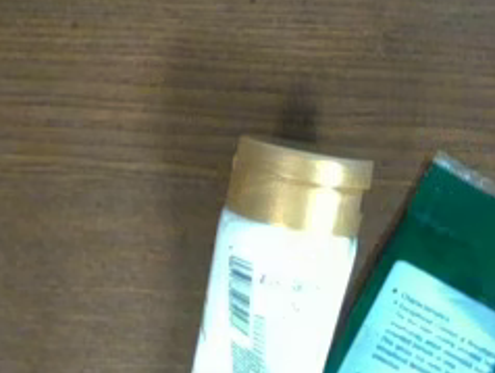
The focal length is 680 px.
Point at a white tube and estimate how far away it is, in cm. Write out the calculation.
Pixel: (285, 251)
Opposite edges: (201, 341), (321, 366)
Span in the image = √((321 - 201)² + (366 - 341)²) = 123 px
True span ≈ 4.2 cm
Depth = focal length × true span / span in the image = 680 × 4.2 / 123 = 23.2 cm
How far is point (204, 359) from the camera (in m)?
0.23
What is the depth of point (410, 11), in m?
0.27
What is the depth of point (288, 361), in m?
0.22
